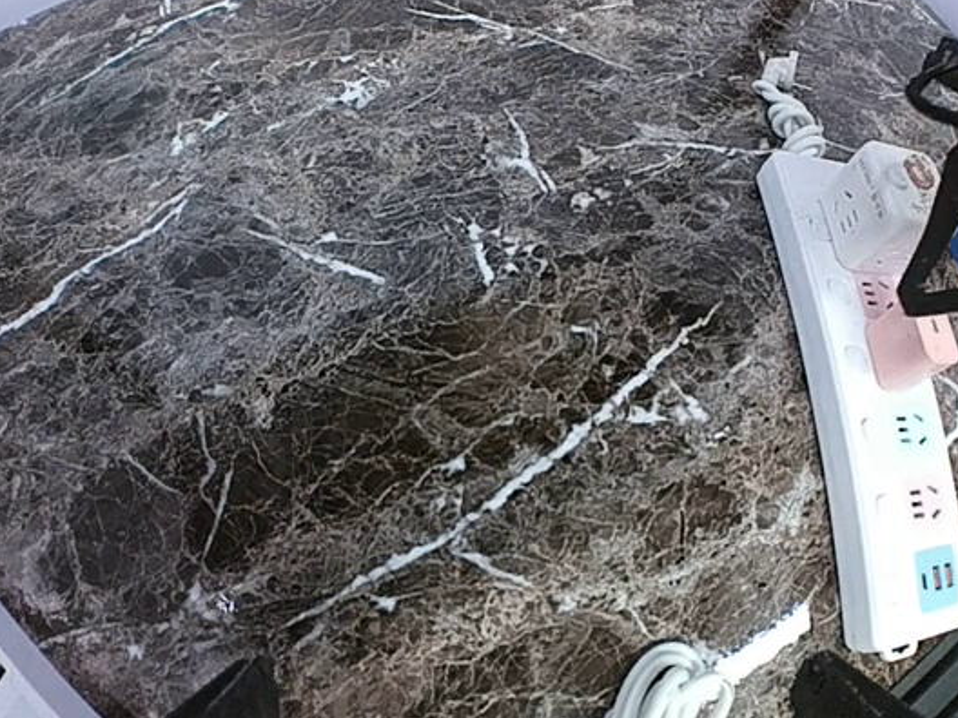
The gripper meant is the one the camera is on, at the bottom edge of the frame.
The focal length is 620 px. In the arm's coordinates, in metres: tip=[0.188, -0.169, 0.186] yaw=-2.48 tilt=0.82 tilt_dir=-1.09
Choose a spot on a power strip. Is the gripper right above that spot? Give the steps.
Power strip: at (904, 591)
Going straight down, the gripper lands at: (465, 645)
Gap right in the image ≈ 0.218 m
Gap up in the image ≈ 0.008 m
Image right, in the arm's axes = (cos(yaw), sin(yaw)) = (cos(-2.48), sin(-2.48)) = (-0.789, -0.614)
Image up, in the arm's axes = (-sin(yaw), cos(yaw)) = (0.614, -0.789)
Move = gap right × image right + gap up × image up = 0.218 × (-0.789, -0.614) + 0.008 × (0.614, -0.789) = (-0.167, -0.140) m
Target = tip + move = (0.188, -0.169) + (-0.167, -0.140) = (0.021, -0.309) m
Length of the move = √((-0.167)² + (-0.140)²) = 0.218 m
Lined up (within 0.02 m)? 0.218 ≥ 0.02, so no
